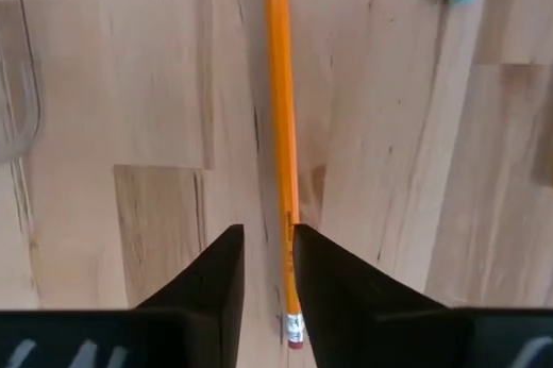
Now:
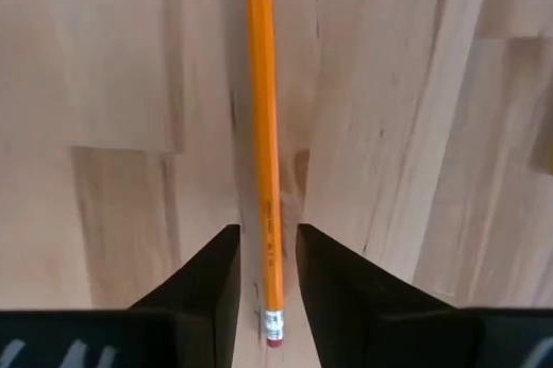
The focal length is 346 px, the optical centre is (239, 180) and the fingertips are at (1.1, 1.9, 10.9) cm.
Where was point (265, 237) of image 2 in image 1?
[285, 245]
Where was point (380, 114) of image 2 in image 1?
[389, 133]
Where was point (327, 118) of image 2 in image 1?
[341, 137]
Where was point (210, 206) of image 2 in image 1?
[236, 218]
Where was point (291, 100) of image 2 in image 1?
[309, 122]
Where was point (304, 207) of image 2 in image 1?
[321, 218]
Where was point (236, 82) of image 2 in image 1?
[259, 107]
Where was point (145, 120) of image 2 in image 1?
[179, 141]
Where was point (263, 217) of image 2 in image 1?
[283, 226]
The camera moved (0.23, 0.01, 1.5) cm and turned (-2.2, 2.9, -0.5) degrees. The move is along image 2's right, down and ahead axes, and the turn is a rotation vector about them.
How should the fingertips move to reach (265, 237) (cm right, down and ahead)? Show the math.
In image 1: (285, 245)
Lens distortion: small
Corrected for the turn = (285, 245) rotated by (2.2, -2.9, 0.5) degrees = (267, 231)
Disparity in y = 231 - 237 = -6 px, too small to triangulate
Estimated depth: about 12.4 cm
Right of the camera = (x - centre x) * depth / focal length = (265 - 239) * 12.4 / 346 = 0.9 cm
Down from the camera = (y - centre y) * depth / focal length = (237 - 180) * 12.4 / 346 = 2.0 cm
Offset = (right, down, depth) - fingertips = (0.9, 2.0, 12.4) - (1.1, 1.9, 10.9) = (-0.2, 0.1, 1.5) cm
Between the fingers? maybe
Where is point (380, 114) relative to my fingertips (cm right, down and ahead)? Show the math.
In image 1: (389, 133)
Lens distortion: small
Corrected for the turn = (389, 133) rotated by (2.2, -2.9, 0.5) degrees = (370, 122)
Disparity in x = 370 - 380 = -10 px
Pixels from centre = 370 - 239 = 131 px
Depth = (focal length * move right - pixels from centre * move ahead) / disparity = (346 * 0.23 - 131 * 1.5) / (-10) = (79.58 - 196.5) / (-10) = -116.92 / (-10) = 11.7 cm
Right of the camera = (x - centre x) * depth / focal length = (380 - 239) * 11.7 / 346 = 4.8 cm
Down from the camera = (y - centre y) * depth / focal length = (114 - 180) * 11.7 / 346 = -2.2 cm
Offset = (right, down, depth) - fingertips = (4.8, -2.2, 11.7) - (1.1, 1.9, 10.9) = (3.7, -4.1, 0.8) cm
Between the fingers? no
